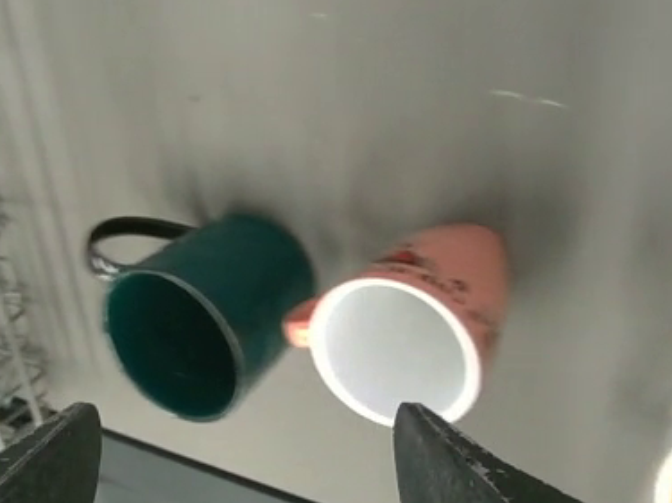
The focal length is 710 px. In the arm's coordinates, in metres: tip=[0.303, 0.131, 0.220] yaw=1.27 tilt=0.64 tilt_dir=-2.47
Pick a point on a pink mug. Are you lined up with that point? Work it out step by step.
Pink mug: at (400, 333)
Where the gripper would land, going straight down: (503, 161)
Error right in the picture ~ -0.010 m
Error up in the picture ~ -0.051 m
Picture right, in the arm's axes = (cos(yaw), sin(yaw)) = (cos(1.27), sin(1.27)) = (0.296, 0.955)
Picture up, in the arm's axes = (-sin(yaw), cos(yaw)) = (-0.955, 0.296)
Move = error right * picture right + error up * picture up = -0.010 * (0.296, 0.955) + (-0.051) * (-0.955, 0.296) = (0.046, -0.025) m
Goal = tip + move = (0.303, 0.131) + (0.046, -0.025) = (0.349, 0.106) m
Length of the move = sqrt(0.046**2 + (-0.025)**2) = 0.052 m
Lined up (within 0.02 m)? 0.052 >= 0.02, so no
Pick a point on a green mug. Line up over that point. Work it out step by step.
Green mug: at (214, 287)
Where the gripper would land, going straight down: (503, 161)
Error right in the picture ~ -0.105 m
Error up in the picture ~ -0.062 m
Picture right, in the arm's axes = (cos(yaw), sin(yaw)) = (cos(1.27), sin(1.27)) = (0.296, 0.955)
Picture up, in the arm's axes = (-sin(yaw), cos(yaw)) = (-0.955, 0.296)
Move = error right * picture right + error up * picture up = -0.105 * (0.296, 0.955) + (-0.062) * (-0.955, 0.296) = (0.028, -0.119) m
Goal = tip + move = (0.303, 0.131) + (0.028, -0.119) = (0.331, 0.012) m
Length of the move = sqrt(0.028**2 + (-0.119)**2) = 0.122 m
Lined up before the move (within 0.02 m)? 0.122 >= 0.02, so no
